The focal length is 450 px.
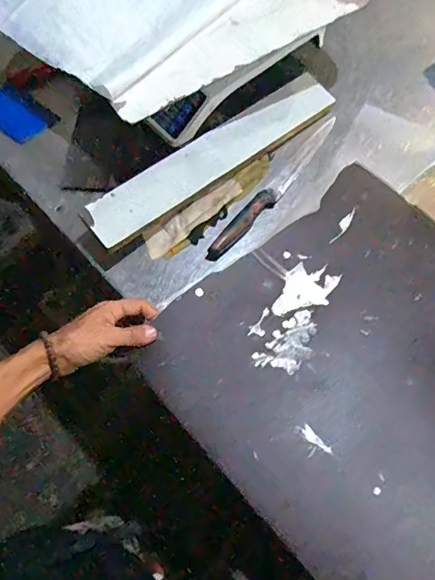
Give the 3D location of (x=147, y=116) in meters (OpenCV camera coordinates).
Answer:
(-0.091, -0.225, 0.591)

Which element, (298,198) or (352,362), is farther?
(298,198)

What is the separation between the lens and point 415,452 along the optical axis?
19.21 inches

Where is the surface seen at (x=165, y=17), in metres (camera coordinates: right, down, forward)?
(-0.071, -0.375, 0.627)

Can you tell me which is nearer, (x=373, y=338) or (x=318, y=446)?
(x=318, y=446)

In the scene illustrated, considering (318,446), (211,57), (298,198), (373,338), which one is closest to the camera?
(318,446)

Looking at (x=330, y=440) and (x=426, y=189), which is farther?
(x=426, y=189)

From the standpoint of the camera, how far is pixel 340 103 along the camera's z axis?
745 mm

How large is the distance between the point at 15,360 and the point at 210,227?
0.32m

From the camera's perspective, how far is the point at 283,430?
491mm

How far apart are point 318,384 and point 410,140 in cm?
38.9

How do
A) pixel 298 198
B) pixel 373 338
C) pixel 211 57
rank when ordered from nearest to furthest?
1. pixel 373 338
2. pixel 211 57
3. pixel 298 198

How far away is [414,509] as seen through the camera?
461 mm

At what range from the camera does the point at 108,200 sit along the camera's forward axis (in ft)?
2.03

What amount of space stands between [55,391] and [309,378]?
27.5 centimetres

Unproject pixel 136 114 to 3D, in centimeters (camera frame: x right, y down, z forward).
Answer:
(-10.4, -22.5, 58.4)

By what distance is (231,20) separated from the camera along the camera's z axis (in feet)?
2.10

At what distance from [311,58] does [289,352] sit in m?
0.51

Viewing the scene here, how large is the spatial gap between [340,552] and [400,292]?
298mm

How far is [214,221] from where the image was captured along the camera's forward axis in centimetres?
65.4

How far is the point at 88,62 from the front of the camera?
60.5cm

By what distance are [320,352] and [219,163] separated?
0.31 meters

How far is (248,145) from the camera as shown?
2.242 ft
